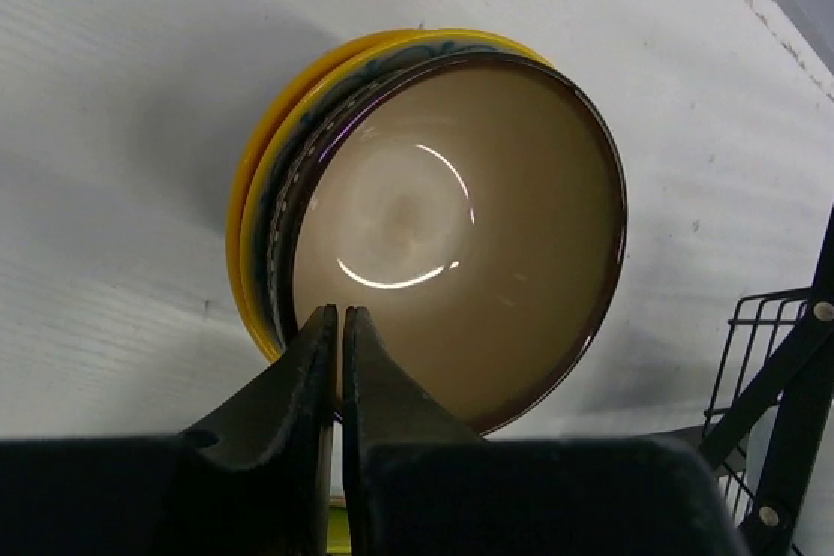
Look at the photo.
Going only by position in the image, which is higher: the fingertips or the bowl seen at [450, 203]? The bowl seen at [450, 203].
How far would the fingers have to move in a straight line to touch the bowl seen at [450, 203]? 6.6 centimetres.
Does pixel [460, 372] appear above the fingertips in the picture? No.
